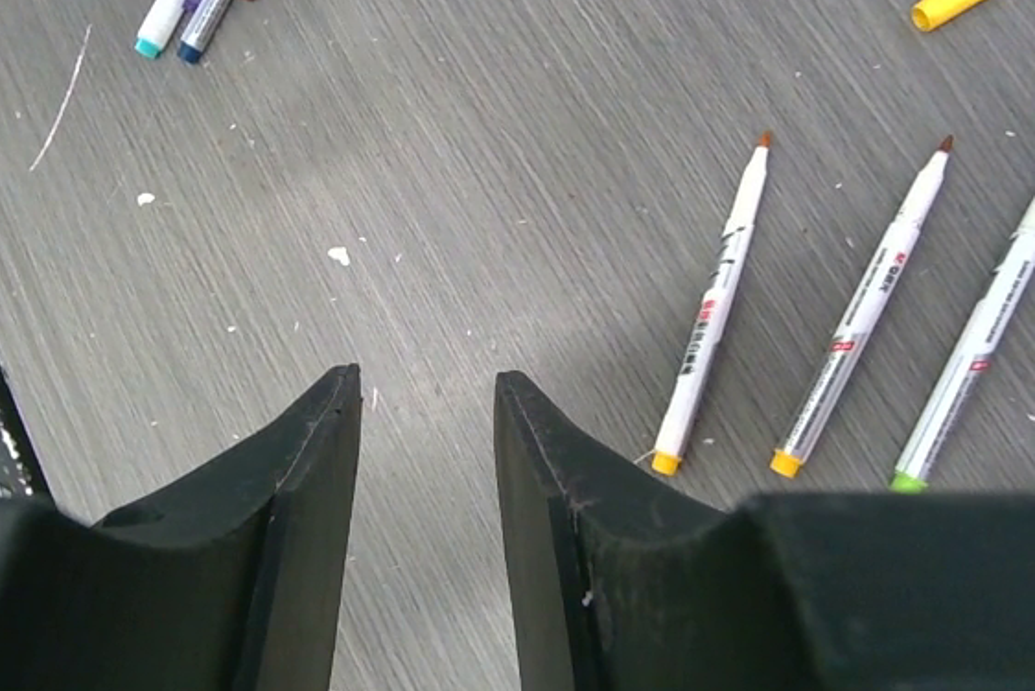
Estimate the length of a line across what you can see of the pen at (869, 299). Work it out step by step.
True size ≈ 13.5 cm
Opposite edges: (782, 475), (951, 137)
Size in the image = √((951 − 782)² + (475 − 137)²) = 378 px
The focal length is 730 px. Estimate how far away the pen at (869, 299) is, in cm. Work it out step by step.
Depth = focal length × true size / size in the image = 730 × 13.5 / 378 = 26.1 cm
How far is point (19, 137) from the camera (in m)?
0.37
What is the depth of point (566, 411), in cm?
29.2
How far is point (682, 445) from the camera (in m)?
0.27
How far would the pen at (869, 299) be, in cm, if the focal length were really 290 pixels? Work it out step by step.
Depth = focal length × true size / size in the image = 290 × 13.5 / 378 = 10.4 cm
